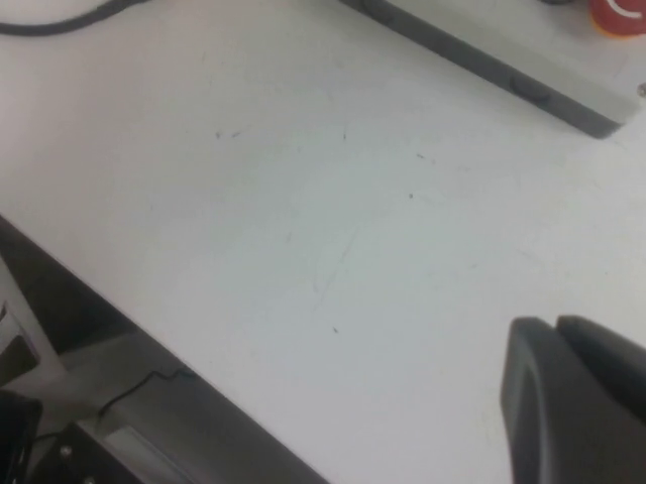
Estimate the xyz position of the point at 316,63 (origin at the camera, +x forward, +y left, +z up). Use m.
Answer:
(0.375, -0.001, 0.114)

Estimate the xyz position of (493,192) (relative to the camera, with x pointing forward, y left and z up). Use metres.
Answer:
(0.353, -0.103, 0.033)

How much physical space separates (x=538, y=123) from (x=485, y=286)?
0.325 feet

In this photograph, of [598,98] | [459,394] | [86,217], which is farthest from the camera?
[86,217]

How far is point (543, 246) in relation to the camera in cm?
34.6

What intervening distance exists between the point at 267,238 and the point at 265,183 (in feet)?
0.113

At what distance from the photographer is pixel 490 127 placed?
35.7 centimetres

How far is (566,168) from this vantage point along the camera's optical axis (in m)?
0.348

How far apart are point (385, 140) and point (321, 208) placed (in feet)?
0.182

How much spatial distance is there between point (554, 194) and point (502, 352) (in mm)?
95

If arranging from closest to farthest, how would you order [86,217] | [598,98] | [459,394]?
[598,98] → [459,394] → [86,217]

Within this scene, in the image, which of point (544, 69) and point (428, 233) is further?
point (428, 233)

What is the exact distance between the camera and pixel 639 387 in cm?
9.0

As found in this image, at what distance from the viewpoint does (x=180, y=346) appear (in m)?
0.373

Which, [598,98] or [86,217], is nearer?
[598,98]

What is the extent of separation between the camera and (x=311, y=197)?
36.9 cm

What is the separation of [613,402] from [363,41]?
321mm

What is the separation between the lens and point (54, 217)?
394 millimetres

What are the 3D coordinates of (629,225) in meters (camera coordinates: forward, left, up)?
(0.340, -0.174, 0.013)

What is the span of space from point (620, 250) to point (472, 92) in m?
0.122

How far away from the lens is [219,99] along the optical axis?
38.3 centimetres

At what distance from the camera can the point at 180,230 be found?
38.0 cm
